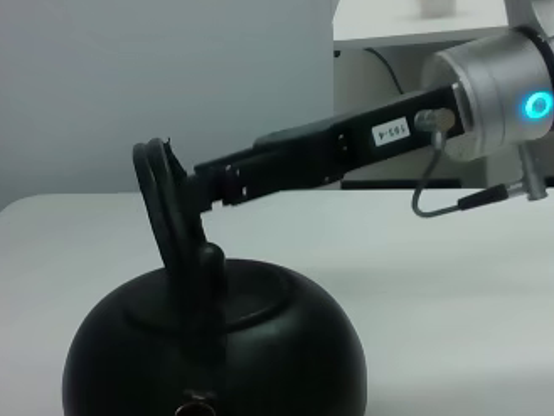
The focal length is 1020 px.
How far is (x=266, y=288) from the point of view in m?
0.441

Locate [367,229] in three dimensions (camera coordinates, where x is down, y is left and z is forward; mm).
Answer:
(16, -64, 731)

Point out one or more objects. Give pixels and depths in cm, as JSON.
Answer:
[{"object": "white side table", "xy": [381, 7], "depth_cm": 197.9}, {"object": "handle", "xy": [177, 221], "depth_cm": 42.7}, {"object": "teapot", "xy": [213, 389], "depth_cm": 39.8}]

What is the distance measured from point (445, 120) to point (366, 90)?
147.4 cm

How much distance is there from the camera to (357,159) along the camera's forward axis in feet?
1.520

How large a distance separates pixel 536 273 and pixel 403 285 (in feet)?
0.265

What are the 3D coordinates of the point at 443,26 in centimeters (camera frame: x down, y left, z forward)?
(-30.3, -27.6, 173.6)

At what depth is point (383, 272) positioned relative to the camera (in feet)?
2.174

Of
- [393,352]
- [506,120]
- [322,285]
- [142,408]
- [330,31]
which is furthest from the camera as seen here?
[330,31]

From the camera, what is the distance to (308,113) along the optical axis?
861 millimetres

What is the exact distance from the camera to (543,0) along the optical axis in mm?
466

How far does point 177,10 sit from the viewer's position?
0.822m

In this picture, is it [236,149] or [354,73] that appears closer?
[236,149]

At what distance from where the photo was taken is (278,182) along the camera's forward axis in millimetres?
460

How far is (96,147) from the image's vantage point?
86.8cm

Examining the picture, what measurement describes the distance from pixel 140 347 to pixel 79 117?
0.486m

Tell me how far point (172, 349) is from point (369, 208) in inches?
15.43

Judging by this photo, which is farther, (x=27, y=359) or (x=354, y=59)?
(x=354, y=59)
